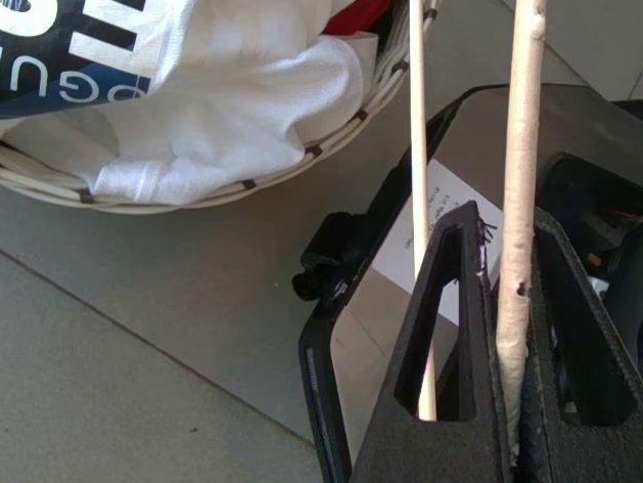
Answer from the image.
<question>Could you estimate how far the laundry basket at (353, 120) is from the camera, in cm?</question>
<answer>39.2 centimeters</answer>
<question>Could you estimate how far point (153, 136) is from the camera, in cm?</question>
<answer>35.1 centimeters</answer>
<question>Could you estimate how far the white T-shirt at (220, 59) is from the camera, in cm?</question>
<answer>31.0 centimeters</answer>
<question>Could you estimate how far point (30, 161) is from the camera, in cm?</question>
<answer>35.6 centimeters</answer>
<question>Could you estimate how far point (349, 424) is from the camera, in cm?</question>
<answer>46.2 centimeters</answer>
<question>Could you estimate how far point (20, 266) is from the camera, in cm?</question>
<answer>64.4 centimeters</answer>
